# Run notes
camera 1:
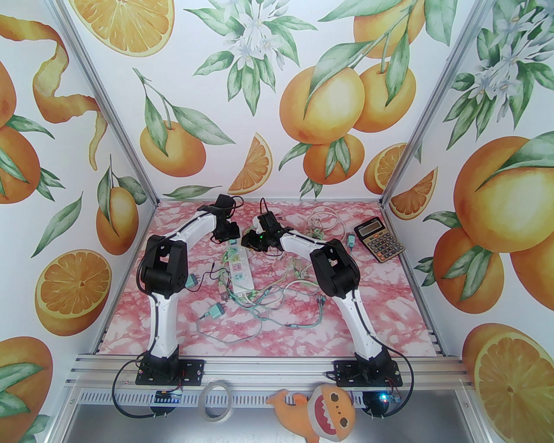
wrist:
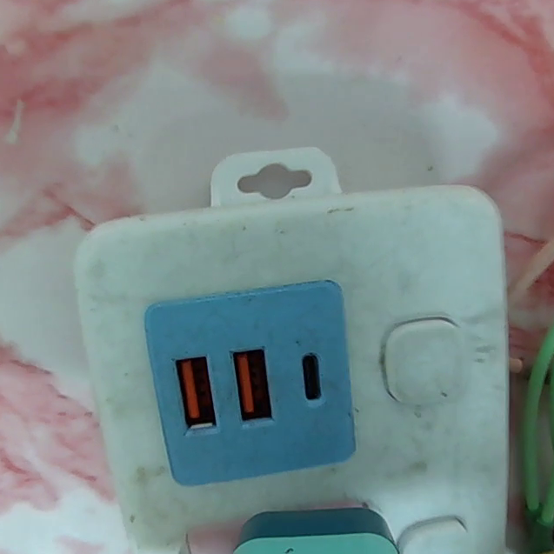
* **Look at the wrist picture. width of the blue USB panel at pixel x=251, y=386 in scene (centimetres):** 3
